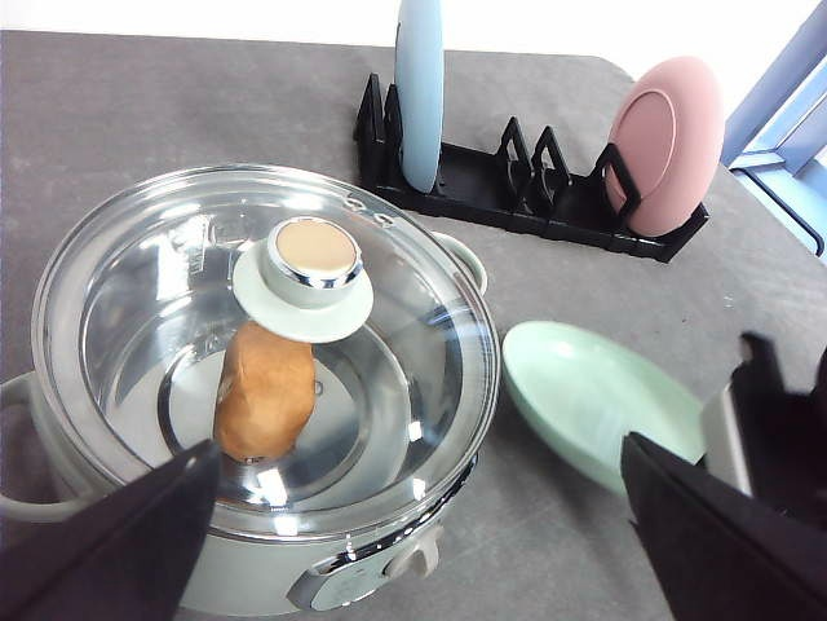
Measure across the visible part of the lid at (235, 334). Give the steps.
Physical size ~ 23.9 cm
Endpoints: (57, 251), (477, 448)
Size in pixels = sqrt((477 - 57)**2 + (448 - 251)**2) = 464 px
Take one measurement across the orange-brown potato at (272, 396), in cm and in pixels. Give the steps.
Physical size ~ 5.5 cm
Endpoints: (220, 386), (313, 404)
Size in pixels = sqrt((313 - 220)**2 + (404 - 386)**2) = 95 px
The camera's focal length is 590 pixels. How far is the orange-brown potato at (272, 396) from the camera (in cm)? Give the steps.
Depth = focal length * physical size / size in pixels = 590 * 5.5 / 95 = 34.2 cm
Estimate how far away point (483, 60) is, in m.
0.95
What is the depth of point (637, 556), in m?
0.47
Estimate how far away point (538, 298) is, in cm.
62.7
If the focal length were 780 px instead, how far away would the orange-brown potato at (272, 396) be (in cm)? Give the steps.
Depth = focal length * physical size / size in pixels = 780 * 5.5 / 95 = 45.2 cm
